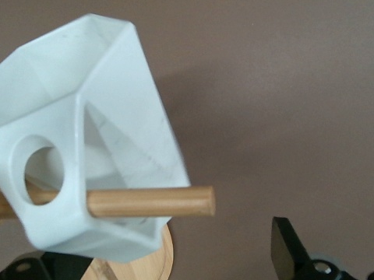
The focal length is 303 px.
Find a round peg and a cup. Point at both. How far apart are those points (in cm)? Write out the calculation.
Round peg: at (154, 202), depth ≈ 9.9 cm
Cup: at (107, 110), depth ≈ 11.6 cm
Difference across the image ≈ 3.7 cm
Depth difference = 11.6 - 9.9 = 1.7 cm
Straight-line distance = √(difference across the image² + depth difference²) = √(3.7² + 1.7²) = 4.1 cm
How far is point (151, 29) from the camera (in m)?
0.384
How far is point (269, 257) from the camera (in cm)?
40.1
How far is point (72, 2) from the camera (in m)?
0.365
